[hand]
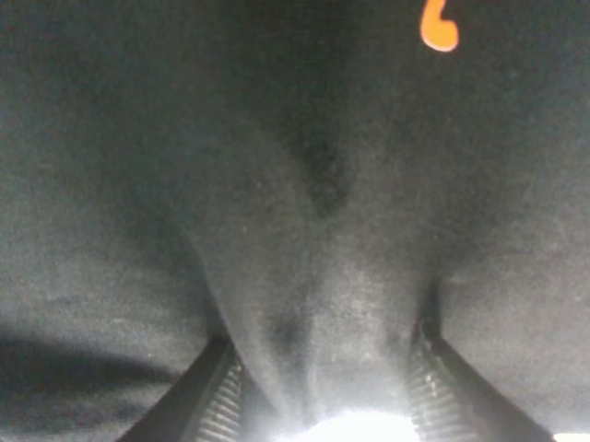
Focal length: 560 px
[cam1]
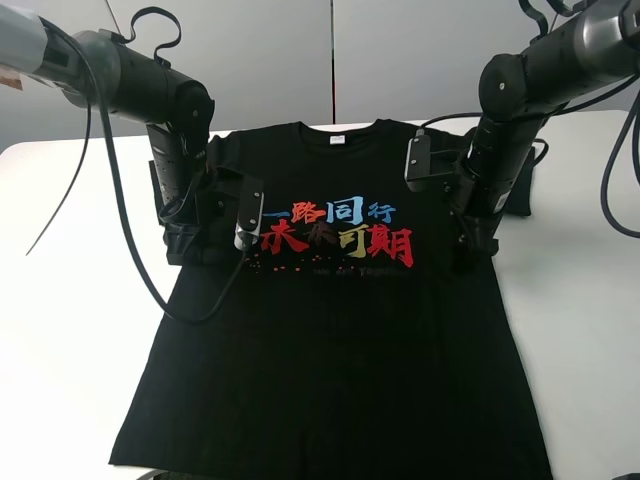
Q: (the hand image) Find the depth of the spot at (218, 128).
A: 8.2 cm.
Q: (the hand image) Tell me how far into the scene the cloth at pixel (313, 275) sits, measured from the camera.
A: I'd estimate 10.0 cm.
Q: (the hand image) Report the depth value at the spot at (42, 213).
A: The depth is 9.0 cm.
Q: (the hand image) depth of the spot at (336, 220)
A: I'd estimate 9.3 cm.
